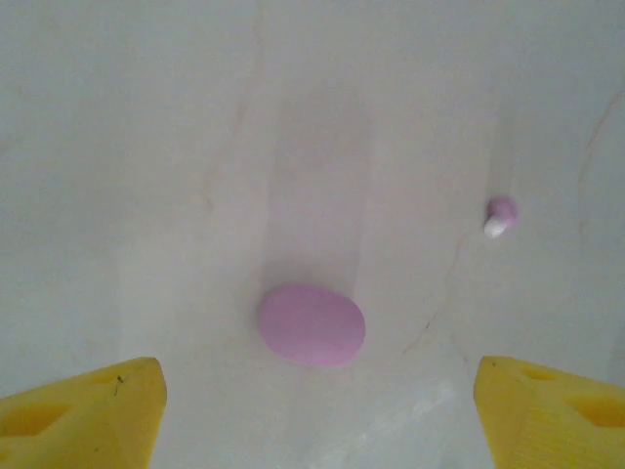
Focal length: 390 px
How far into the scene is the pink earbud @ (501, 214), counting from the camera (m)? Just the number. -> 0.256
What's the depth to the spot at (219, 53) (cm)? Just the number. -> 23.7
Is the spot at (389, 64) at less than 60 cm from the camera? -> Yes
